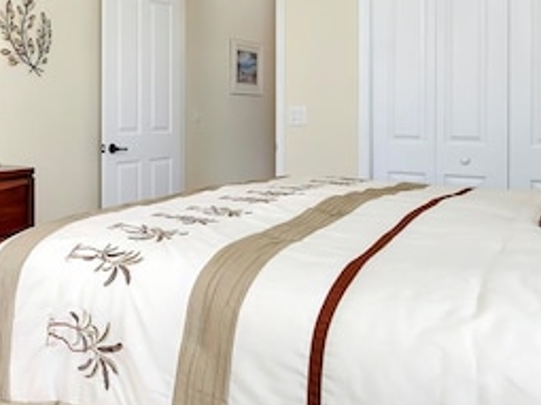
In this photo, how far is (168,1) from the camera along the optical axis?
159 inches

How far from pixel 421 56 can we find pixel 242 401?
2922 mm

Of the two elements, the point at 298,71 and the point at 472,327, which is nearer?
the point at 472,327

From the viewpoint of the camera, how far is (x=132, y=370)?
1185 mm

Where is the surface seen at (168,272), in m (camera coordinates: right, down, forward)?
(-0.20, 0.13, 1.21)

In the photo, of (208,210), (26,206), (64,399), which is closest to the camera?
(64,399)

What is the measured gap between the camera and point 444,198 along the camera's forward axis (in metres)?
2.19

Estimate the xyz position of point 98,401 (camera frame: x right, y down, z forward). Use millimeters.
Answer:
(-341, 385, 1225)

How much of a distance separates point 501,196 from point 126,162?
2.26 m

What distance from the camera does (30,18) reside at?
3163 millimetres

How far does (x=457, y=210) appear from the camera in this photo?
189cm

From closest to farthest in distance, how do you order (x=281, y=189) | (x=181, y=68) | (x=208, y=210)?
(x=208, y=210) < (x=281, y=189) < (x=181, y=68)

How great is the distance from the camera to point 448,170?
12.0ft

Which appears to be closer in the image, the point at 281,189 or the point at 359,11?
the point at 281,189

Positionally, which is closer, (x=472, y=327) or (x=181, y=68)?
(x=472, y=327)

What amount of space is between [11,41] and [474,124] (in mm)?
2542

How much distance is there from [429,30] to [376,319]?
9.48ft

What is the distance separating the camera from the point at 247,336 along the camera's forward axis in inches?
43.1

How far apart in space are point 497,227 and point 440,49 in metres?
2.18

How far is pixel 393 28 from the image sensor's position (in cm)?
366

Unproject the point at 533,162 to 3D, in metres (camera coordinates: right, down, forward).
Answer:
(1.33, -0.23, 3.46)

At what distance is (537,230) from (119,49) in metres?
2.75

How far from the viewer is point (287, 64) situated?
3890mm
